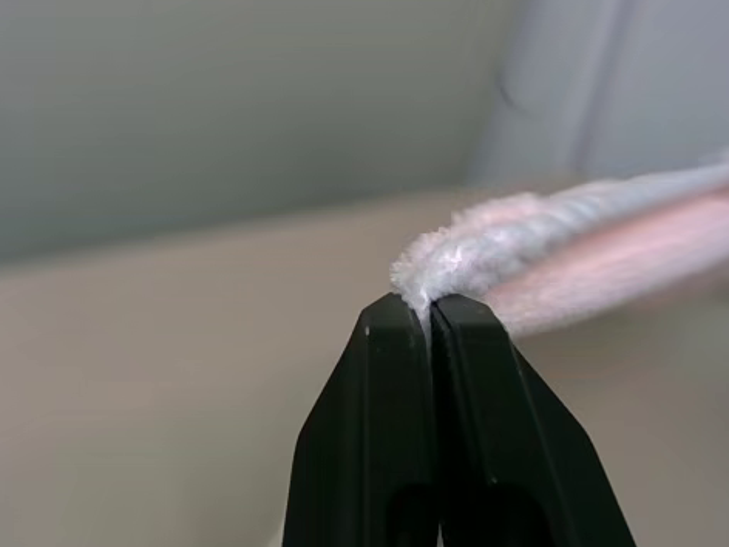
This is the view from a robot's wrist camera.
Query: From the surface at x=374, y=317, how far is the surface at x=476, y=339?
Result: approximately 0.6 inches
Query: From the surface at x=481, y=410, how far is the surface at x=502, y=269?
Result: approximately 1.7 inches
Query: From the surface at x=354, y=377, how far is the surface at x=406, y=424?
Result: approximately 0.4 inches
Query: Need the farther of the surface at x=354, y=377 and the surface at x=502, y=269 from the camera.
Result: the surface at x=502, y=269
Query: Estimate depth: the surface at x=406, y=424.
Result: approximately 2.6 inches
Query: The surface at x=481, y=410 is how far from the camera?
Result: approximately 2.6 inches
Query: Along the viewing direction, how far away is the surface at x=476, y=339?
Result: approximately 3.0 inches
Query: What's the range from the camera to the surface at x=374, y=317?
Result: approximately 3.3 inches
